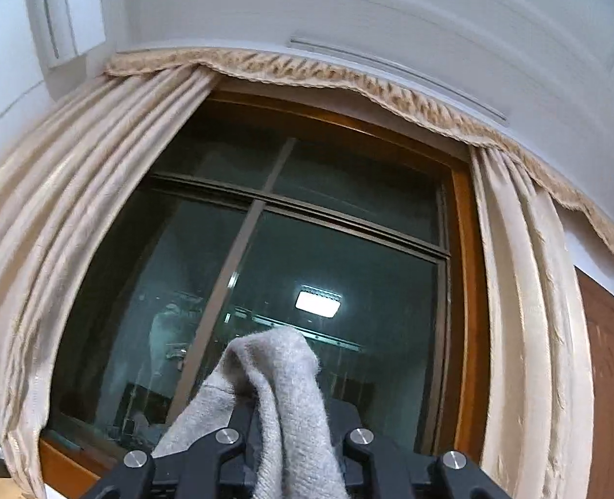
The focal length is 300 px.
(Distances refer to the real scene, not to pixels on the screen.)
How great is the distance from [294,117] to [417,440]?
4.362ft

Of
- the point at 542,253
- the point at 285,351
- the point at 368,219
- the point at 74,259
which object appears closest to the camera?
the point at 285,351

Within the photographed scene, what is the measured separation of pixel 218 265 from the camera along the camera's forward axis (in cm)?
89.1

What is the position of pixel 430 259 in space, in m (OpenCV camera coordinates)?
(0.456, 0.028, 1.043)

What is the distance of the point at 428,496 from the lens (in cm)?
5.3

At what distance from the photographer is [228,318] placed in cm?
80.2

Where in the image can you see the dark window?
(291, 258)

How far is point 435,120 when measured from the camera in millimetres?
1134

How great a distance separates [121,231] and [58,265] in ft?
1.127

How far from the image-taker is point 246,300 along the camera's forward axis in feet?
2.761

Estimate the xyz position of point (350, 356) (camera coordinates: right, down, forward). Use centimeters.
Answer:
(12.5, 30.0, 80.7)

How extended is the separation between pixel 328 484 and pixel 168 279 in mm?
896

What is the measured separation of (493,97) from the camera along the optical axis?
1.227 metres

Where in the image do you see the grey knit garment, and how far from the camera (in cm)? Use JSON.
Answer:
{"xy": [291, 448], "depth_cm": 7.0}

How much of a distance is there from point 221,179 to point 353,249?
0.555 metres

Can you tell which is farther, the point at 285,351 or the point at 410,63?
the point at 410,63

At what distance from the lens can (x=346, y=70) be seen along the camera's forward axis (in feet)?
3.871

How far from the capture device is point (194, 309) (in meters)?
0.803

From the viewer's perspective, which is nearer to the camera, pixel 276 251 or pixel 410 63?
pixel 276 251
